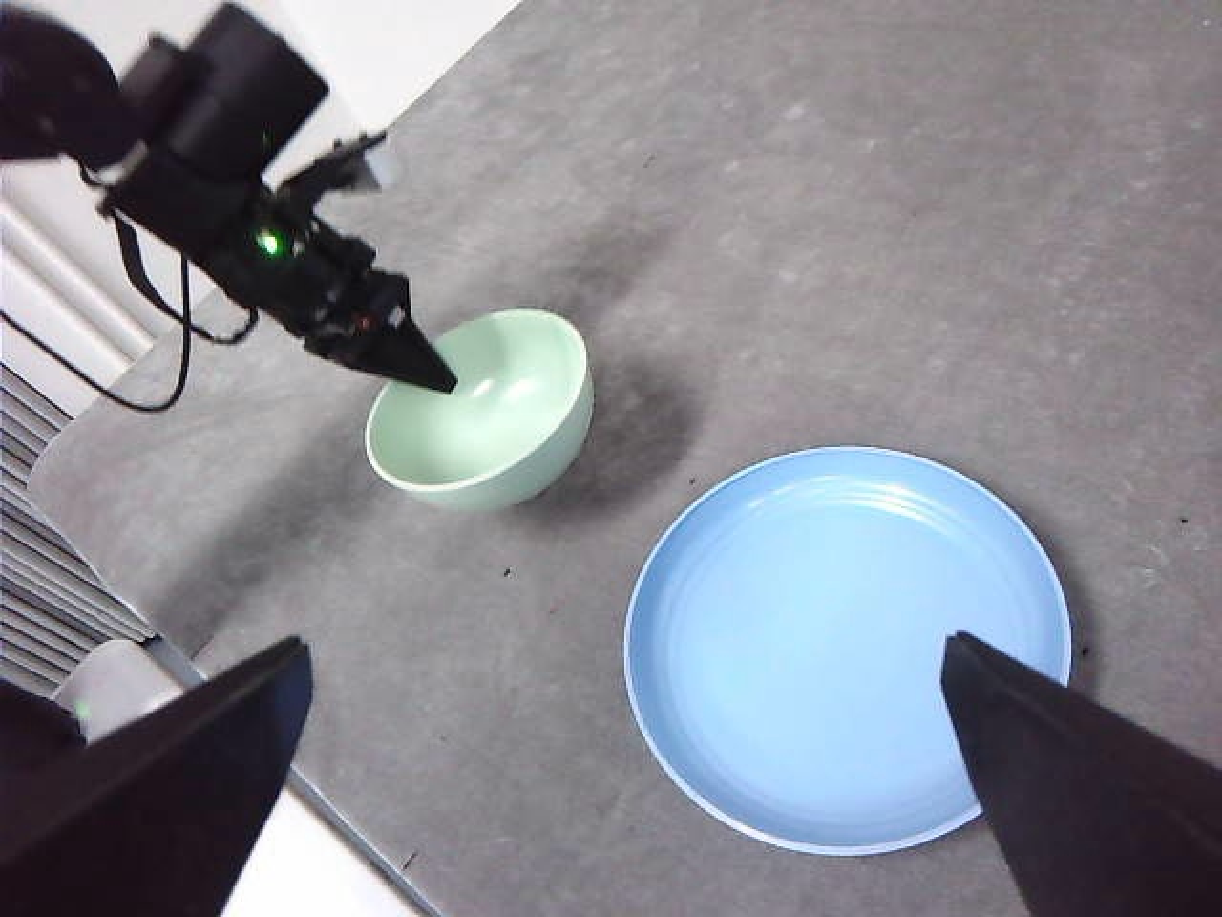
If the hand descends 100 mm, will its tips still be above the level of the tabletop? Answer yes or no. yes
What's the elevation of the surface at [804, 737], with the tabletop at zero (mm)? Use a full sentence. Relative to the tabletop, the height of the surface at [804, 737] is 0 mm.
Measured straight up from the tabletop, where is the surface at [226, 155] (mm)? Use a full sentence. The surface at [226, 155] is 234 mm above the tabletop.
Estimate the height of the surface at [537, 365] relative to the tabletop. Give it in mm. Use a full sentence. Relative to the tabletop, the height of the surface at [537, 365] is 40 mm.
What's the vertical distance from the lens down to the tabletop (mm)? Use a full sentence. The camera is 399 mm above the tabletop.
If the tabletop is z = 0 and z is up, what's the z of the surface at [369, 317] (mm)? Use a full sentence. The surface at [369, 317] is 134 mm above the tabletop.
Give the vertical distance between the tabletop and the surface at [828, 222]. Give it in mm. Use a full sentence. The surface at [828, 222] is 0 mm above the tabletop.
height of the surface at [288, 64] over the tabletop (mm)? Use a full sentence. Measured up from the tabletop, the surface at [288, 64] is at 251 mm.
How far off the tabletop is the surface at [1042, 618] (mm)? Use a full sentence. Relative to the tabletop, the height of the surface at [1042, 618] is 16 mm.
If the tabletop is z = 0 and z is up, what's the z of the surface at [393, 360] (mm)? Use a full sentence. Measured up from the tabletop, the surface at [393, 360] is at 99 mm.
